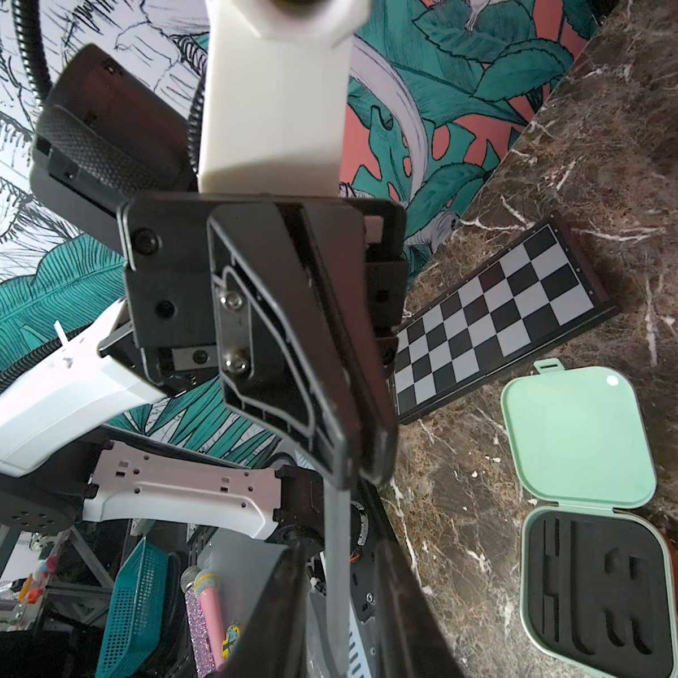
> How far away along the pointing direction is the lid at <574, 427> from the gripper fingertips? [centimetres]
19.6 centimetres
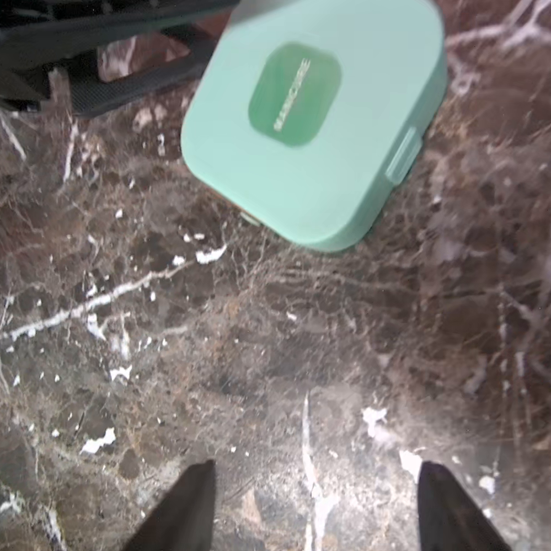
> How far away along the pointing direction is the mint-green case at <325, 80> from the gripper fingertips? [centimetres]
10.7 centimetres
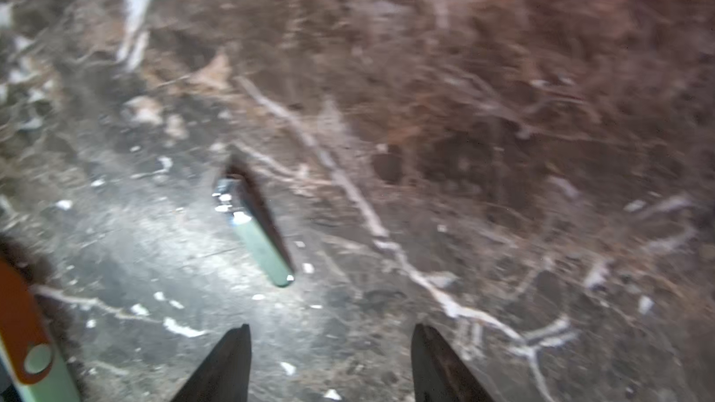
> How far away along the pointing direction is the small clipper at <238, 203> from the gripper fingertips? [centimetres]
5.2 centimetres
